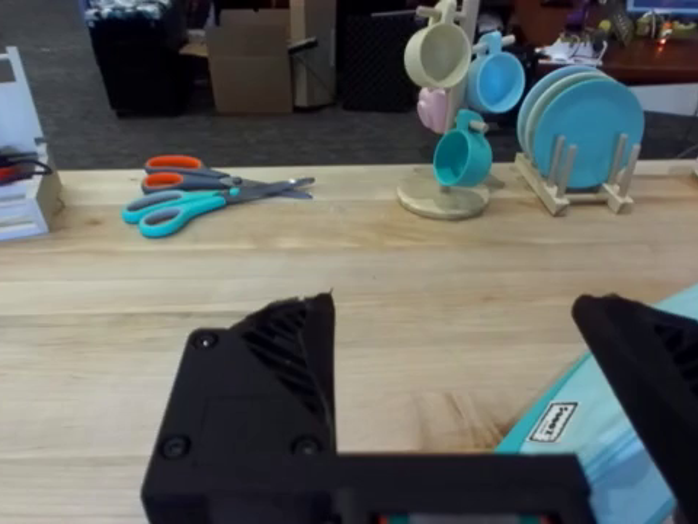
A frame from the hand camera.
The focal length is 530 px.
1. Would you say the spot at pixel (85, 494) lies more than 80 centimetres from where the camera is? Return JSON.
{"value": false}
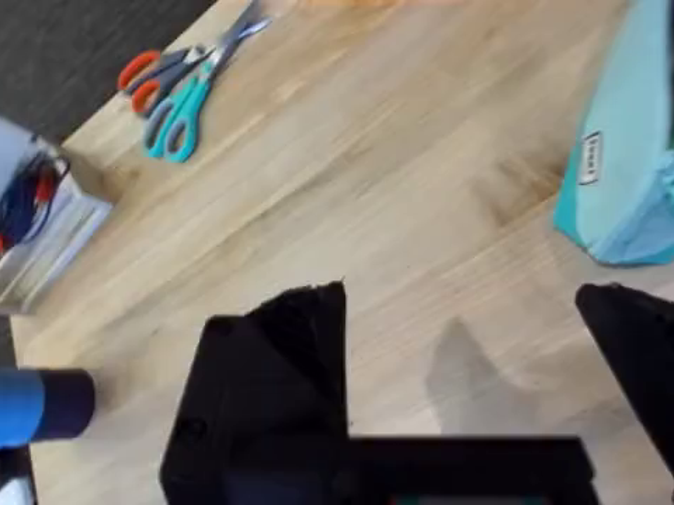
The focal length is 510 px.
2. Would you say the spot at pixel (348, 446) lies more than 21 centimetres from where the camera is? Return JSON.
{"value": false}
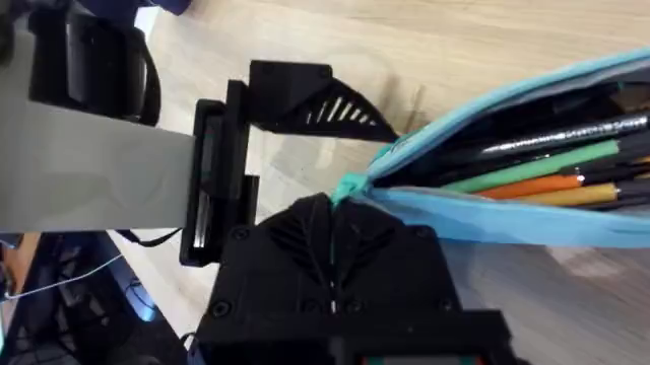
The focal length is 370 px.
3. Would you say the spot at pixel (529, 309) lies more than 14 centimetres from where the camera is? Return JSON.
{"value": true}
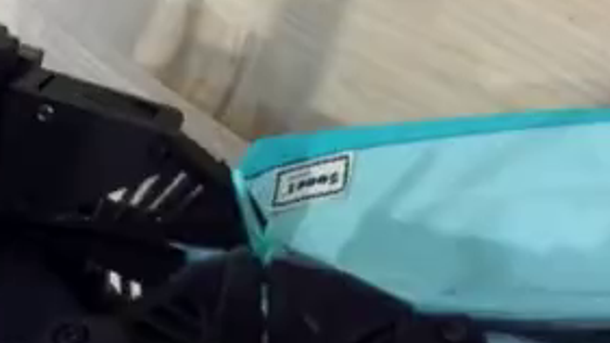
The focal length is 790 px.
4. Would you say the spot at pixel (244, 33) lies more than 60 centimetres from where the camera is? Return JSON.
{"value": false}
